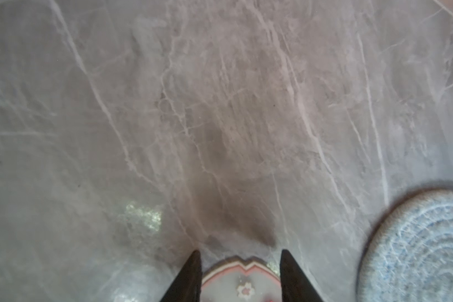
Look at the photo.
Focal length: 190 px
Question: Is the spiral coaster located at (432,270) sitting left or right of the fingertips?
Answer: From what I can see, right.

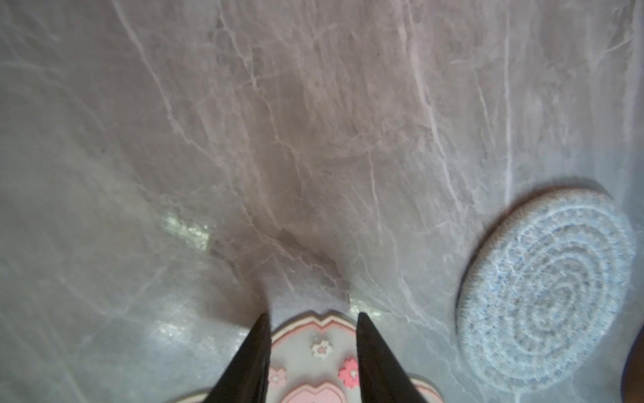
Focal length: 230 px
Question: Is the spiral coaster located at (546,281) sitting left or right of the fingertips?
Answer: From what I can see, right.

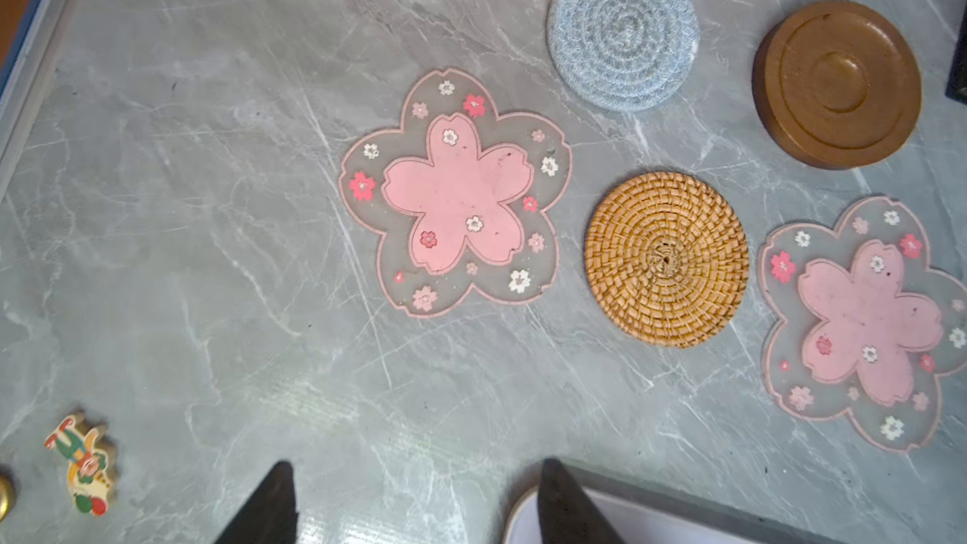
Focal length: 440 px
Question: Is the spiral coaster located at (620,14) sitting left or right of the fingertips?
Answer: From what I can see, right.

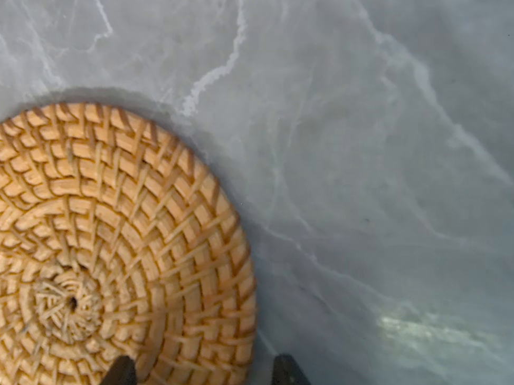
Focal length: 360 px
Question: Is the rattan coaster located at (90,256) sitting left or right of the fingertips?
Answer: From what I can see, left.

